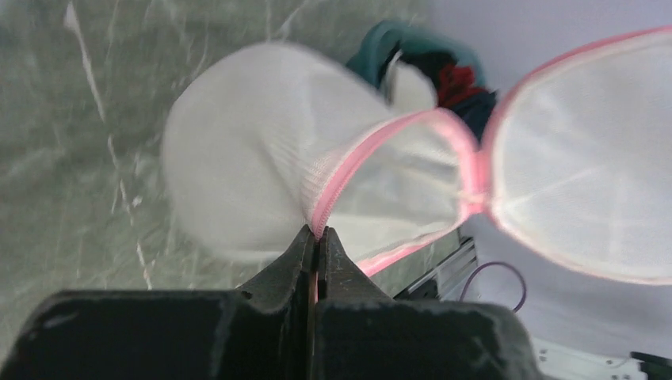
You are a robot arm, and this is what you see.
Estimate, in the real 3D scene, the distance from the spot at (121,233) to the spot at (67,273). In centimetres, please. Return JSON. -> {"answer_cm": 5.0}
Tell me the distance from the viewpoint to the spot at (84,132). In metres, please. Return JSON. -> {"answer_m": 0.291}
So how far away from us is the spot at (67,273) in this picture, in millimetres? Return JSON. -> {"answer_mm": 281}
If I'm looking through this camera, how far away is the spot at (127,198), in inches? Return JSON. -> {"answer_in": 12.3}
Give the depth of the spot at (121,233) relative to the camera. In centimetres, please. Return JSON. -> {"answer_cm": 30.8}
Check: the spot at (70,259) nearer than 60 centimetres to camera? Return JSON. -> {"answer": true}
